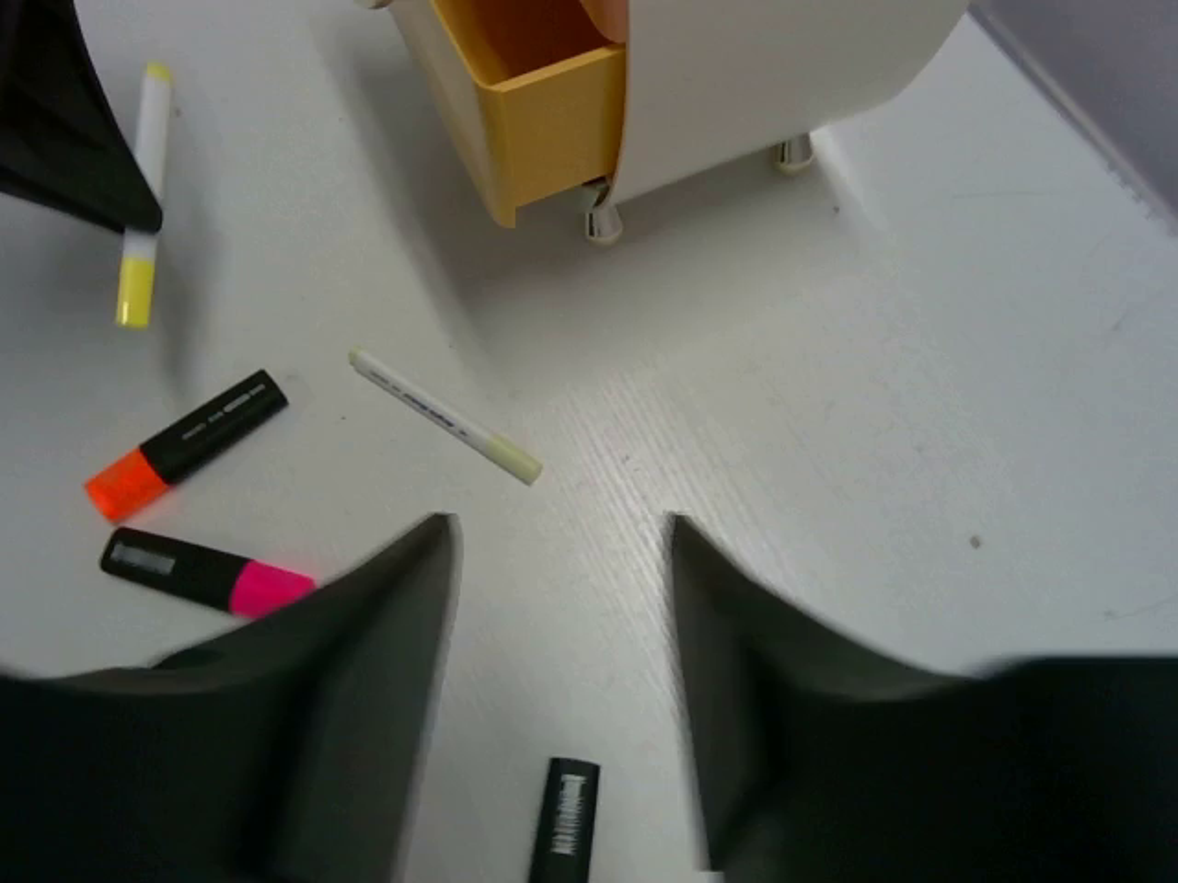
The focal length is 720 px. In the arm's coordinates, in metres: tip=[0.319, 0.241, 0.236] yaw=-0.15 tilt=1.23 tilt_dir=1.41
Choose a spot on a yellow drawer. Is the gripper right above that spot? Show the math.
Yellow drawer: at (525, 78)
Where the gripper would land: (564, 633)
Offset right in the image: about -0.015 m
Offset up in the image: about 0.168 m
Image right, in the arm's axes = (cos(yaw), sin(yaw)) = (cos(-0.15), sin(-0.15)) = (0.989, -0.149)
Image up, in the arm's axes = (-sin(yaw), cos(yaw)) = (0.149, 0.989)
Move = offset right * image right + offset up * image up = -0.015 * (0.989, -0.149) + 0.168 * (0.149, 0.989) = (0.010, 0.168) m
Target = tip + move = (0.319, 0.241) + (0.010, 0.168) = (0.329, 0.409) m
Distance to move = sqrt(0.010^2 + 0.168^2) = 0.168 m
Lined up (within 0.02 m)? 0.168 >= 0.02, so no
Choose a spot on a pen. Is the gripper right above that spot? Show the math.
Pen: at (492, 446)
Where the gripper would land: (564, 633)
Offset right in the image: about -0.040 m
Offset up in the image: about 0.095 m
Image right, in the arm's axes = (cos(yaw), sin(yaw)) = (cos(-0.15), sin(-0.15)) = (0.989, -0.149)
Image up, in the arm's axes = (-sin(yaw), cos(yaw)) = (0.149, 0.989)
Move = offset right * image right + offset up * image up = -0.040 * (0.989, -0.149) + 0.095 * (0.149, 0.989) = (-0.025, 0.100) m
Target = tip + move = (0.319, 0.241) + (-0.025, 0.100) = (0.294, 0.341) m
Distance to move = sqrt((-0.025)^2 + 0.100^2) = 0.103 m
Lined up (within 0.02 m)? 0.103 >= 0.02, so no
